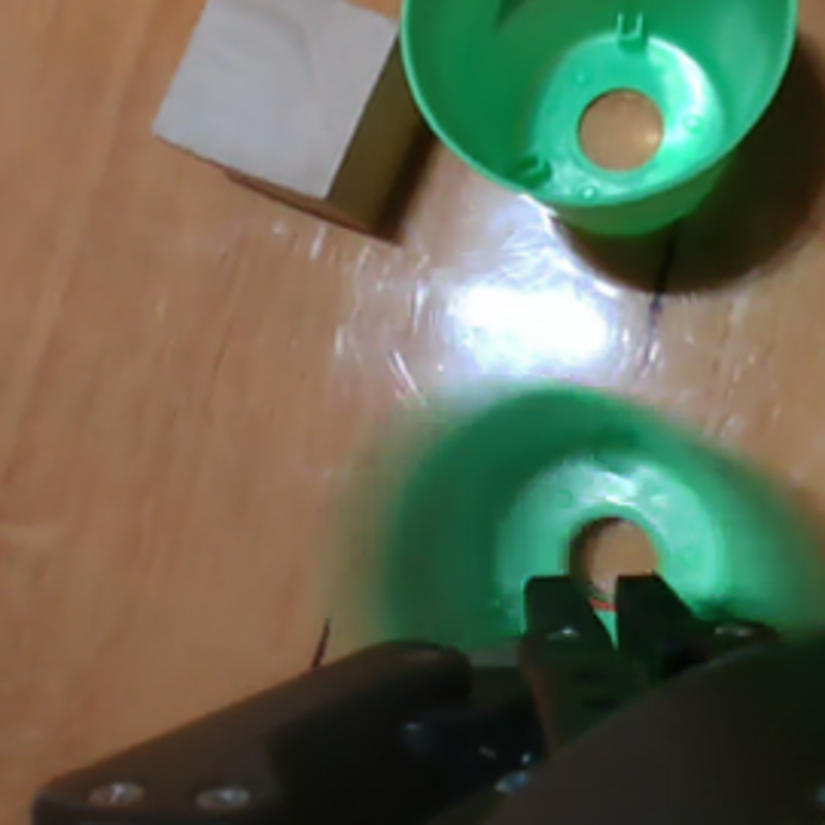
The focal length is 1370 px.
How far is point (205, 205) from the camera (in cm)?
38.3
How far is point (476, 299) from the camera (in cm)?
36.1
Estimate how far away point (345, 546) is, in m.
0.363
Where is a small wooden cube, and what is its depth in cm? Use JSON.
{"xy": [284, 105], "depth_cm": 32.6}
